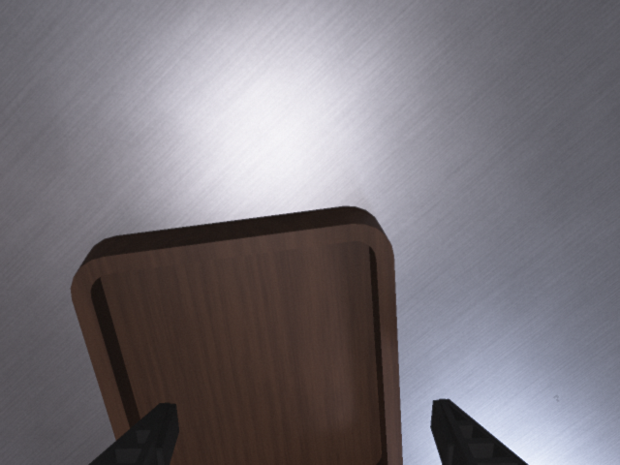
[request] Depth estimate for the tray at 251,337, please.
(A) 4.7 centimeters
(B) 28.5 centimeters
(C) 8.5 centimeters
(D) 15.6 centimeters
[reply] D
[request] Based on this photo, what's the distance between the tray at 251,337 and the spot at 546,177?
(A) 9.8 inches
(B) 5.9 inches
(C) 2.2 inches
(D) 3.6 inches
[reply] D
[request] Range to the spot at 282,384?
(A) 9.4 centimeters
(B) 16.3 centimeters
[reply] B
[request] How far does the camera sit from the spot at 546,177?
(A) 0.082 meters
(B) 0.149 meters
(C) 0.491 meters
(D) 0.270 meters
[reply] B
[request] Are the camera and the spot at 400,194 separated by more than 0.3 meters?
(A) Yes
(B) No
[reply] B
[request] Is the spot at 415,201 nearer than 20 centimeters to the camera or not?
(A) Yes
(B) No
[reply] A
